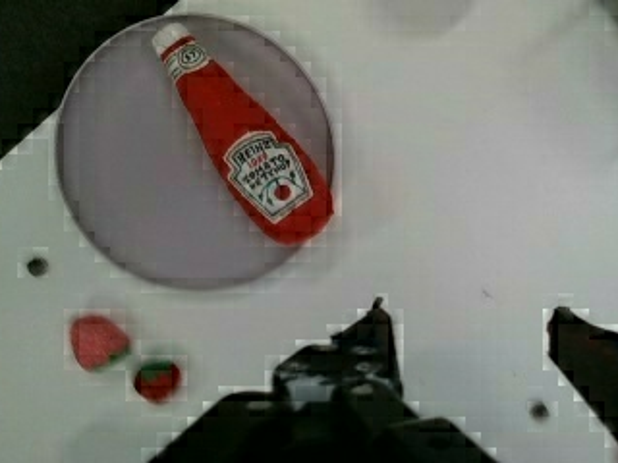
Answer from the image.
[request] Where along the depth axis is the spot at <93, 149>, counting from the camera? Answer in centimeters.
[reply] I'd say 54.7 centimeters.
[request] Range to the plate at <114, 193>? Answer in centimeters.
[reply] That's 55.6 centimeters.
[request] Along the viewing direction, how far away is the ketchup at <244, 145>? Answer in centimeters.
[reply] It's 49.2 centimeters away.
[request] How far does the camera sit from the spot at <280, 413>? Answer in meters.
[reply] Its depth is about 0.101 meters.
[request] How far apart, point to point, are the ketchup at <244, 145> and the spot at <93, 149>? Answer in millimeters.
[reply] roughly 148 millimeters
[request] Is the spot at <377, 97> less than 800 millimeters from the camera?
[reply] Yes
